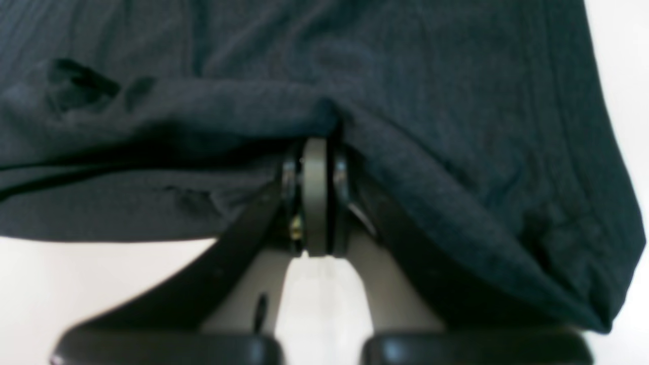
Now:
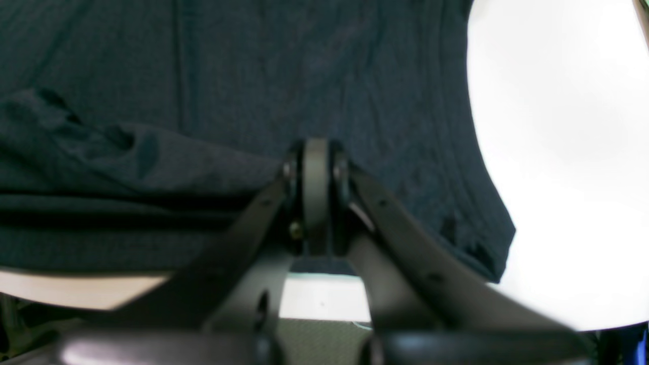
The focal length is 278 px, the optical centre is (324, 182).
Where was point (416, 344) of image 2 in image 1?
on the gripper
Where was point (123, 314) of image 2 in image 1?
on the gripper
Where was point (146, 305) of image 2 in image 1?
on the gripper
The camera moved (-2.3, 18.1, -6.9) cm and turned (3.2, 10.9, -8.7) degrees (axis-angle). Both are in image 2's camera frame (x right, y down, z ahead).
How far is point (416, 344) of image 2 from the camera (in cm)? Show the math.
In image 1: it moves with the camera, so can't triangulate
Depth by eye ≈ 3.9 cm
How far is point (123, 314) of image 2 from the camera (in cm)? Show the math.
In image 1: it moves with the camera, so can't triangulate
Depth by eye ≈ 4.8 cm
